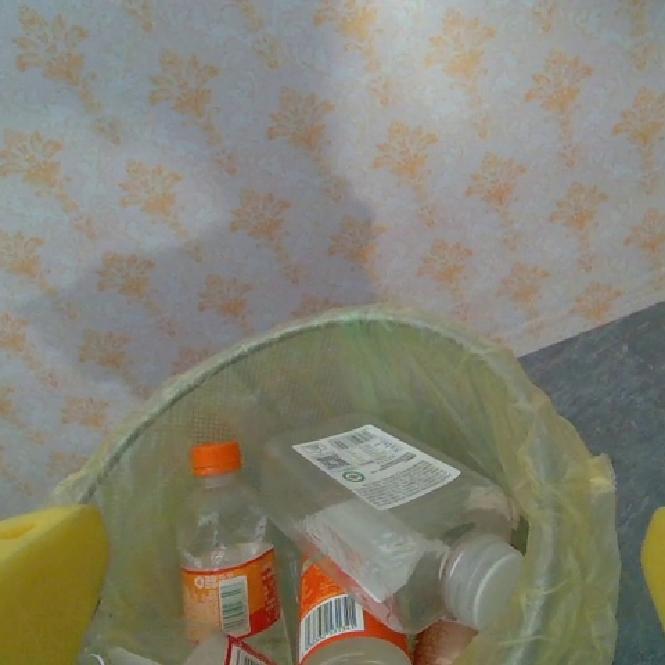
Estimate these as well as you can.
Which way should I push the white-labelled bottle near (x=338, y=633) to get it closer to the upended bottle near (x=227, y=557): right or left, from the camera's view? left
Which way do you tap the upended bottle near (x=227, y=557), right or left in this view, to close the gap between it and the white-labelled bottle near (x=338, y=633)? right
